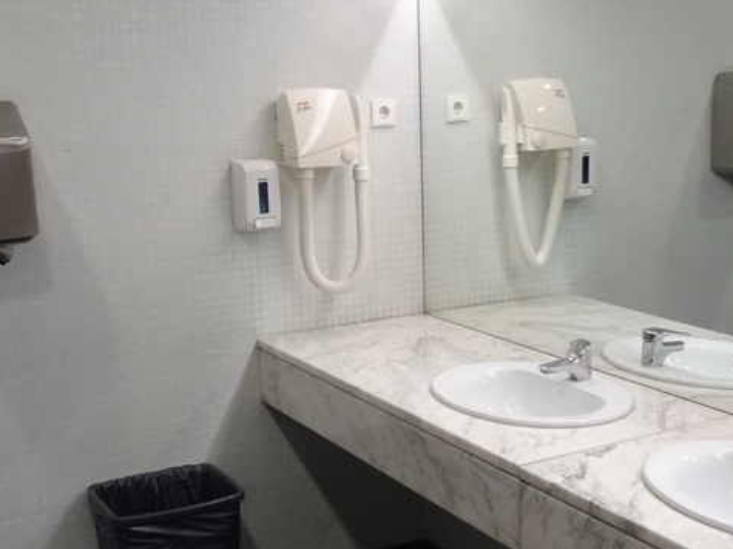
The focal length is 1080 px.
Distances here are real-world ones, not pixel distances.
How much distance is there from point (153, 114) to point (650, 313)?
138 cm

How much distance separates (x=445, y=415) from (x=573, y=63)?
1.00 metres

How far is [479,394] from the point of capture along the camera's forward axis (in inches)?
106

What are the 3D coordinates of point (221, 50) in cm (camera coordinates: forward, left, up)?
(296, 40, 61)

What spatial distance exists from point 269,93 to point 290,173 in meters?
0.23

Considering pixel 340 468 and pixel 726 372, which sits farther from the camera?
pixel 340 468

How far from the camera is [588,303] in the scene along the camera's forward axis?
2.84 meters

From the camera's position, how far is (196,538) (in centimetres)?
274

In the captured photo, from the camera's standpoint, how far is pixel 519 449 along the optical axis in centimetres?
212

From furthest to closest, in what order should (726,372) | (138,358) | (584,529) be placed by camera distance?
(138,358)
(726,372)
(584,529)

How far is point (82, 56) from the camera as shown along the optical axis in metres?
2.77

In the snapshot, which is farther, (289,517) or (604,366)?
(289,517)

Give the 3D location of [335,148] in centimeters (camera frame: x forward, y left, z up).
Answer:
(302, 9, 35)

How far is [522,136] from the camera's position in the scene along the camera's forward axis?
2993mm

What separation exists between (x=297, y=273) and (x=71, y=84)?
2.73ft

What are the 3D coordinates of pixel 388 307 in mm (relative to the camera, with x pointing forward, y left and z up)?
(3335, -65, -104)

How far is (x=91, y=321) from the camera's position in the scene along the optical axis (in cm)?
287

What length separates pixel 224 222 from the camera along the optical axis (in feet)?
9.93

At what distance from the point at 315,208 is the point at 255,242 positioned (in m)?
0.21

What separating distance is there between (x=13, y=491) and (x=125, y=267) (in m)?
0.67

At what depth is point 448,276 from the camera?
3313mm

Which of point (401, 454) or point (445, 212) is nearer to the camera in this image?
point (401, 454)

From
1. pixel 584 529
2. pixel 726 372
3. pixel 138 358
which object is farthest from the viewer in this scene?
pixel 138 358
